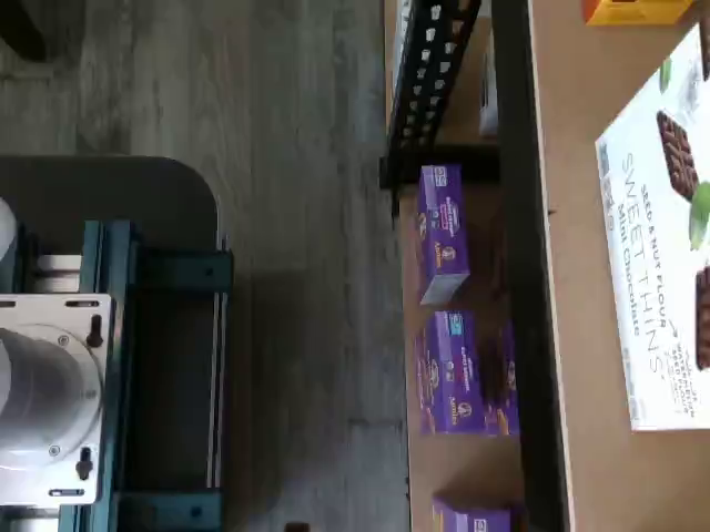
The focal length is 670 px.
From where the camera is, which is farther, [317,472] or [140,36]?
[140,36]

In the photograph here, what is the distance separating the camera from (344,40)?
1.177 metres

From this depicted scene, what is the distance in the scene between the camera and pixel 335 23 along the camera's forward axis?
118.4 centimetres

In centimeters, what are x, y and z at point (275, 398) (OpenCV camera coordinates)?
(-13.8, 18.7, 103.8)

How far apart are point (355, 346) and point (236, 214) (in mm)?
293

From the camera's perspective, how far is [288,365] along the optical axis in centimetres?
105.0

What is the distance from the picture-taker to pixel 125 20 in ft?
3.875

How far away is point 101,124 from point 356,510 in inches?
29.69

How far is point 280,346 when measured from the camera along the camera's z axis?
1.056 metres

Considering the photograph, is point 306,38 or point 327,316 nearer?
point 327,316

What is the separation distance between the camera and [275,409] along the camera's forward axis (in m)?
1.035

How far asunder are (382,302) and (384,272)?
0.050 meters

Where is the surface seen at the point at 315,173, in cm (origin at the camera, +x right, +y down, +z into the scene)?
(-8.2, -17.6, 112.0)

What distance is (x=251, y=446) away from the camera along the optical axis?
1.023 meters

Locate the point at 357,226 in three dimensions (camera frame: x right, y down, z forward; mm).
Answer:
(-11, -85, 1100)

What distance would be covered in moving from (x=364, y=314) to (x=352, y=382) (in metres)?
0.110

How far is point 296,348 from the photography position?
1056 mm

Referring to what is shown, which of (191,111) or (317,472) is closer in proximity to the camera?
(317,472)

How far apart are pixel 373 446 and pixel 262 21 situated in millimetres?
752

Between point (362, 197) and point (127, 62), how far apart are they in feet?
1.551

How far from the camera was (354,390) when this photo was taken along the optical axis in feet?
3.417
